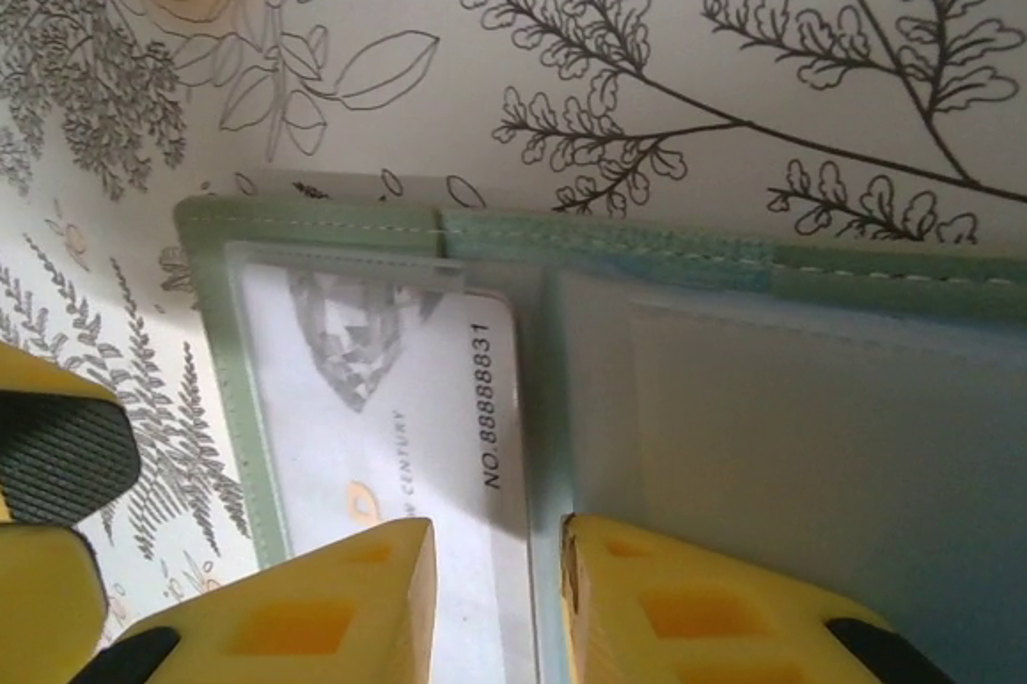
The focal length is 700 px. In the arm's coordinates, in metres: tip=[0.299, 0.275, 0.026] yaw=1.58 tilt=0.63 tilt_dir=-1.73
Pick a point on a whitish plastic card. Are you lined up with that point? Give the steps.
Whitish plastic card: at (384, 378)
Going straight down, the gripper lands at: (518, 528)
Error right in the picture ≈ -0.023 m
Error up in the picture ≈ 0.018 m
Picture right, in the arm's axes = (cos(yaw), sin(yaw)) = (cos(1.58), sin(1.58)) = (-0.009, 1.000)
Picture up, in the arm's axes = (-sin(yaw), cos(yaw)) = (-1.000, -0.009)
Move = error right × picture right + error up × picture up = -0.023 × (-0.009, 1.000) + 0.018 × (-1.000, -0.009) = (-0.018, -0.023) m
Goal = tip + move = (0.299, 0.275) + (-0.018, -0.023) = (0.281, 0.252) m
Length of the move = √((-0.018)² + (-0.023)²) = 0.029 m
Lined up (within 0.02 m)? 0.029 ≥ 0.02, so no
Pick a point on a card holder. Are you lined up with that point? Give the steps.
Card holder: at (857, 449)
Going straight down, the gripper lands at: (518, 528)
Error right in the picture ≈ 0.039 m
Error up in the picture ≈ 0.025 m
Picture right, in the arm's axes = (cos(yaw), sin(yaw)) = (cos(1.58), sin(1.58)) = (-0.009, 1.000)
Picture up, in the arm's axes = (-sin(yaw), cos(yaw)) = (-1.000, -0.009)
Move = error right × picture right + error up × picture up = 0.039 × (-0.009, 1.000) + 0.025 × (-1.000, -0.009) = (-0.025, 0.039) m
Goal = tip + move = (0.299, 0.275) + (-0.025, 0.039) = (0.274, 0.314) m
Length of the move = √((-0.025)² + 0.039²) = 0.046 m
Lined up (within 0.02 m)? 0.046 ≥ 0.02, so no
